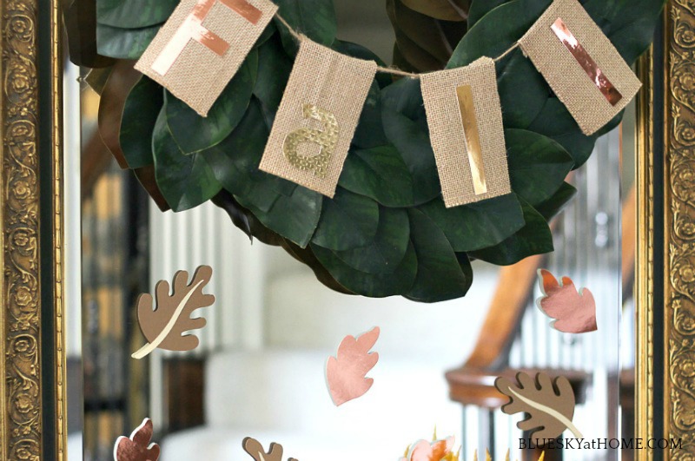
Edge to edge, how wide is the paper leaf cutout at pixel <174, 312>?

3.5 inches

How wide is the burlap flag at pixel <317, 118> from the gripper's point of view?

3.4 inches

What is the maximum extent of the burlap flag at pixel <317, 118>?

6.0 inches

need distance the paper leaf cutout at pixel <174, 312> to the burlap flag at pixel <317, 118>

11.8 inches

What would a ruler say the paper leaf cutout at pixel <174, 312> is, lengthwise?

5.4 inches

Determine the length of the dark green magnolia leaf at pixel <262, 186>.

5.9 inches

